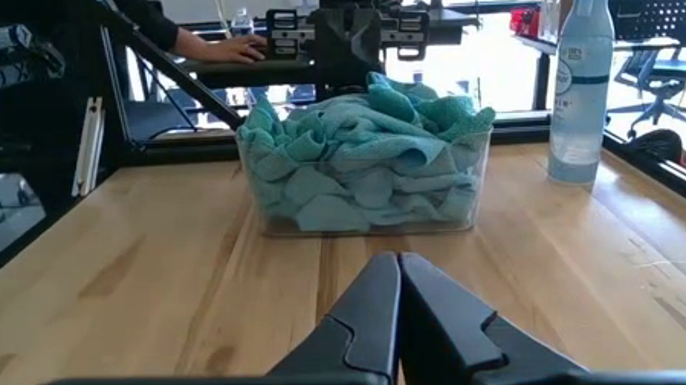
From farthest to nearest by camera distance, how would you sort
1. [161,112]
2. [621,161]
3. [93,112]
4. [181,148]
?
[161,112] → [181,148] → [93,112] → [621,161]

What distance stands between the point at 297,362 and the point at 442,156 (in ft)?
1.390

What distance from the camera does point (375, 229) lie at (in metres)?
0.514

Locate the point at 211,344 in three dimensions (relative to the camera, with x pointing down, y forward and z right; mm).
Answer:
(113, 371, -98)

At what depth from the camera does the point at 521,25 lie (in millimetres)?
2835

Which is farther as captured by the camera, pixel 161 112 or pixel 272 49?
pixel 161 112

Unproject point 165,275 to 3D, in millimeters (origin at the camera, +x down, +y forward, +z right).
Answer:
(78, 464, -165)

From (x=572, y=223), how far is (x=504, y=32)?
2793mm

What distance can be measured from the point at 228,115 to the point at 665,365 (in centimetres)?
60.4

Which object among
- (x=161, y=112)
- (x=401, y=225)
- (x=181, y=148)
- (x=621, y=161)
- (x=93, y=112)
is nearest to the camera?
(x=401, y=225)

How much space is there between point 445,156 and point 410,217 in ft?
0.246

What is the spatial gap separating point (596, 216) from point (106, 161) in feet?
2.206

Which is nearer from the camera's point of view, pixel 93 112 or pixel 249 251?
pixel 249 251

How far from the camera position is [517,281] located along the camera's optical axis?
1.381 ft

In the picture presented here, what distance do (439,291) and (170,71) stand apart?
70.3 cm

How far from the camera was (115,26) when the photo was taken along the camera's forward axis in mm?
685

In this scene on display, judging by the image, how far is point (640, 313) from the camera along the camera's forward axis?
1.215 ft

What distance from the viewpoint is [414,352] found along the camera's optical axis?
0.279ft

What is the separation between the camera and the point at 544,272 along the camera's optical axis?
0.430 metres

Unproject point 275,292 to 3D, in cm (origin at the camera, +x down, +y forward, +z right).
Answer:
(8.6, 42.9, -5.8)

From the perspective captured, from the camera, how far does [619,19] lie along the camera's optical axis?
2127 mm

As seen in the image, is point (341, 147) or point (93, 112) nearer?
point (341, 147)

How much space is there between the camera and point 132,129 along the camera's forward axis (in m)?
0.778
